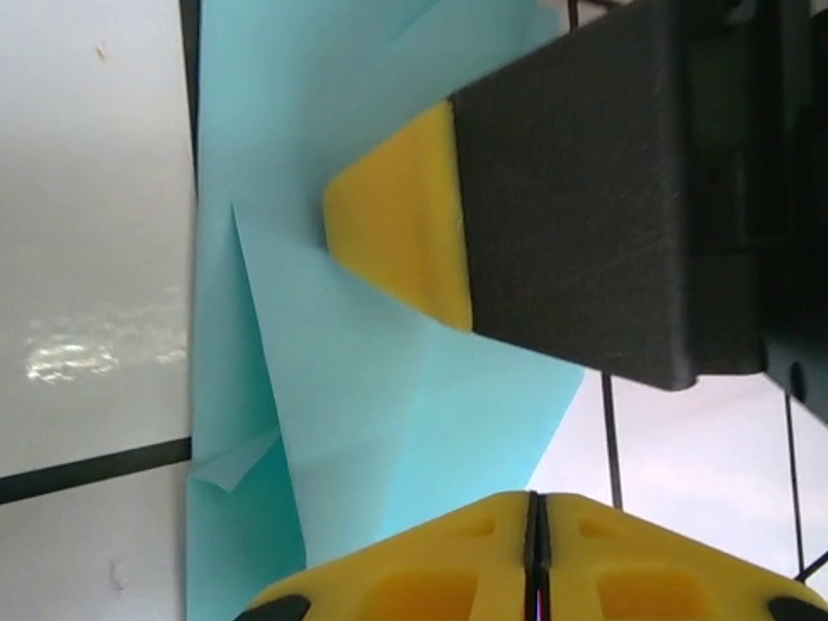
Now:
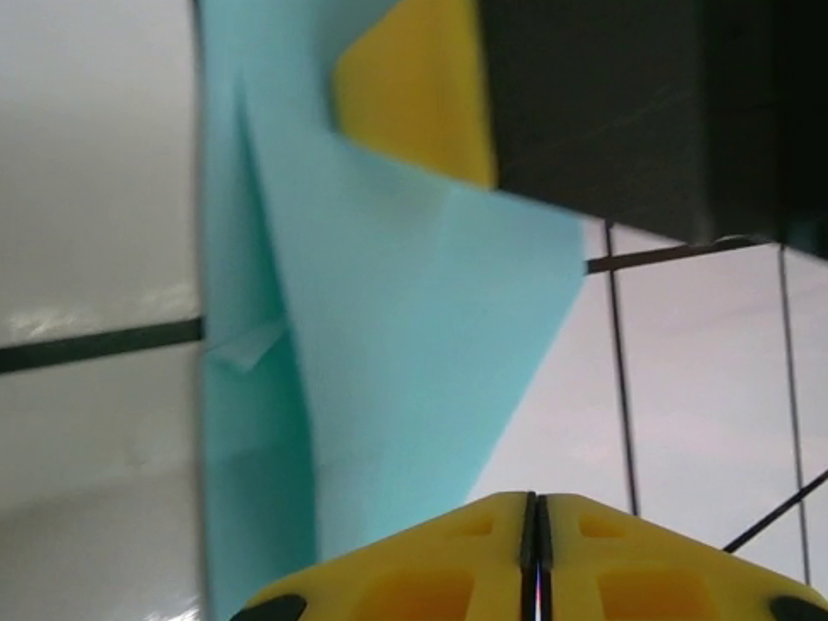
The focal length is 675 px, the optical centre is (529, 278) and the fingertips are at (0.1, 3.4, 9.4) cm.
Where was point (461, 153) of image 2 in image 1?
[439, 295]
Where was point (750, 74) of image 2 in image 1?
[722, 217]
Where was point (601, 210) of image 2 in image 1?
[574, 355]
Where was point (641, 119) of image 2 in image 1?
[613, 270]
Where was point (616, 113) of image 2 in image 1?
[588, 263]
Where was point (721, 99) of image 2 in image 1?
[694, 242]
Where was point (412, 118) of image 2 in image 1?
[394, 252]
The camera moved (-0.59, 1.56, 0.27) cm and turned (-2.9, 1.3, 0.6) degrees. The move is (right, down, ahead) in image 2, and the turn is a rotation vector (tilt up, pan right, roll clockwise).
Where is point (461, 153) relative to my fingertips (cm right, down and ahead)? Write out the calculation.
Match in image 1: (439, 295)
Lens distortion: small
With the camera's turn undone = (439, 295) rotated by (2.9, -1.3, -0.6) degrees = (423, 262)
Disparity in y = 262 - 153 = 109 px
Pixels from centre = 262 - 278 = -16 px
Depth = (focal length · move down - pixels from centre · move ahead) / disparity = (675 · 1.56 - (-16) · 0.27) / 109 = (1053 - (-4.32)) / 109 = 1057.32 / 109 = 9.7 cm
Right of the camera = (x - centre x) · depth / focal length = (461 - 529) · 9.7 / 675 = -1.0 cm
Down from the camera = (y - centre y) · depth / focal length = (153 - 278) · 9.7 / 675 = -1.8 cm
From the fingertips = (right, down, depth) - fingertips = (-1.0, -1.8, 9.7) - (0.1, 3.4, 9.4) = (-1.1, -5.2, 0.3) cm
Between the fingers? no
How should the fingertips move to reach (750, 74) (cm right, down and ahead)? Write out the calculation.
Match in image 1: (722, 217)
Lens distortion: small
With the camera's turn undone = (722, 217) rotated by (2.9, -1.3, -0.6) degrees = (706, 181)
Disparity in y = 181 - 74 = 107 px
Pixels from centre = 181 - 278 = -97 px
Depth = (focal length · move down - pixels from centre · move ahead) / disparity = (675 · 1.56 - (-97) · 0.27) / 107 = (1053 - (-26.19)) / 107 = 1079.19 / 107 = 10.1 cm
Right of the camera = (x - centre x) · depth / focal length = (750 - 529) · 10.1 / 675 = 3.3 cm
Down from the camera = (y - centre y) · depth / focal length = (74 - 278) · 10.1 / 675 = -3.1 cm
From the fingertips = (right, down, depth) - fingertips = (3.3, -3.1, 10.1) - (0.1, 3.4, 9.4) = (3.2, -6.5, 0.7) cm
Between the fingers? no
